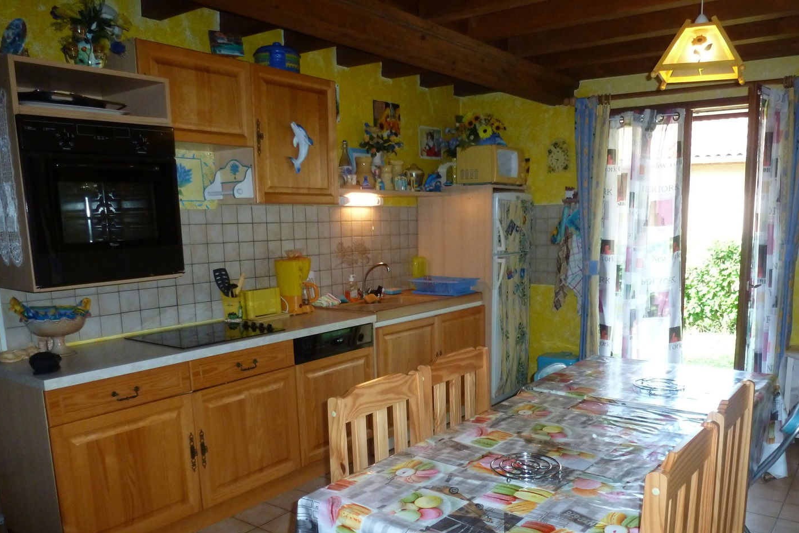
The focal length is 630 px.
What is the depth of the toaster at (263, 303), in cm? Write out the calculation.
Edge pixels: (242, 306), (280, 298)
Real size ≈ 23.6 cm
Apparent size = √((280 − 242)² + (306 − 298)²) = 39 px
Distance from the camera = focal length × real size ÷ apparent size = 630 × 23.6 ÷ 39 = 381.2 cm
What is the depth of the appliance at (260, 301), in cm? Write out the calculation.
Edge pixels: (242, 306), (281, 298)
Real size ≈ 23.5 cm
Apparent size = √((281 − 242)² + (306 − 298)²) = 40 px
Distance from the camera = focal length × real size ÷ apparent size = 630 × 23.5 ÷ 40 = 370.1 cm
